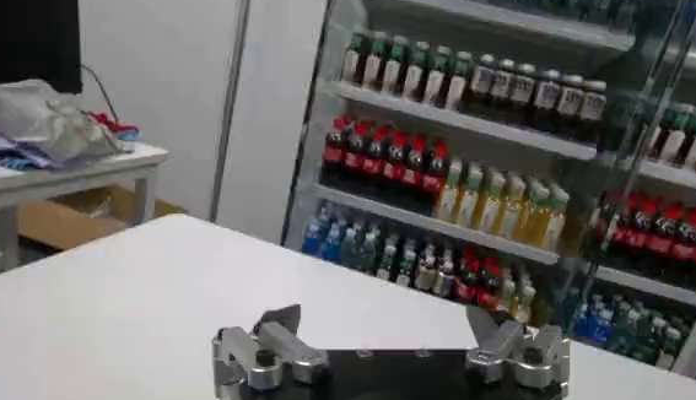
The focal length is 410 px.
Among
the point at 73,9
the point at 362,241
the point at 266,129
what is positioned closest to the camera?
the point at 73,9

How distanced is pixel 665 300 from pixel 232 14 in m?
2.250

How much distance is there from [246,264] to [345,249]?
0.844m

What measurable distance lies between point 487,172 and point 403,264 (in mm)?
440

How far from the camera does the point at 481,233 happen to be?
1339 mm

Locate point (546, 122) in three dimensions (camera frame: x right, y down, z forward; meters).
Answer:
(0.654, -0.256, 1.314)

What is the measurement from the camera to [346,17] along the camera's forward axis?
140.1 centimetres

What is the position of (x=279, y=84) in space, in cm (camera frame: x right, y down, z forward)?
(-34.2, -57.8, 205.9)

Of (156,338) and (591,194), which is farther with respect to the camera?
(591,194)

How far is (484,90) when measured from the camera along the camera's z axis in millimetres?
1317

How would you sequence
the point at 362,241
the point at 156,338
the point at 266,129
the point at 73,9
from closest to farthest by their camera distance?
the point at 156,338
the point at 73,9
the point at 362,241
the point at 266,129

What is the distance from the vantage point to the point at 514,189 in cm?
132.9

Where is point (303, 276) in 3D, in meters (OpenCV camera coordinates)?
(-0.068, 0.119, 0.624)

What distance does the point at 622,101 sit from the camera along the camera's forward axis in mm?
1180

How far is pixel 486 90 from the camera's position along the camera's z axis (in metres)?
1.317

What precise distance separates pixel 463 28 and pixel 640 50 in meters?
0.603

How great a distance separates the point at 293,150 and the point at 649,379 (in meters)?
1.772

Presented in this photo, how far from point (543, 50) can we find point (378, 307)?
1.338m

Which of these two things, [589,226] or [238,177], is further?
[238,177]

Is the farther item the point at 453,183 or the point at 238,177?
the point at 238,177

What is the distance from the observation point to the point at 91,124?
96.9 centimetres

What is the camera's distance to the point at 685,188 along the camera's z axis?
1447mm

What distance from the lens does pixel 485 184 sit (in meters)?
1.378
